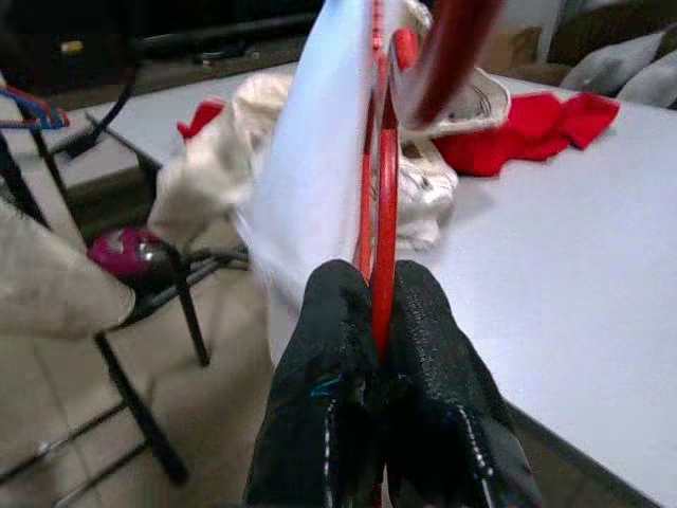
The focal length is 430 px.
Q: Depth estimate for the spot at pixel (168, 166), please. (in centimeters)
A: 41.6 cm from the camera.
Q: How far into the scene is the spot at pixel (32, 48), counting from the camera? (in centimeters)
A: It's roughly 101.3 cm from the lens.
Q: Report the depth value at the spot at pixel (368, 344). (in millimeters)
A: 65 mm from the camera.
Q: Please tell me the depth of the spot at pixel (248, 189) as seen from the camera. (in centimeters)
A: 42.3 cm.
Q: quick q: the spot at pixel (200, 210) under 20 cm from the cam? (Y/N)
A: N
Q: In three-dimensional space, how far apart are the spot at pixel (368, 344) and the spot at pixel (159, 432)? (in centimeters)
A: They're about 100.7 cm apart.
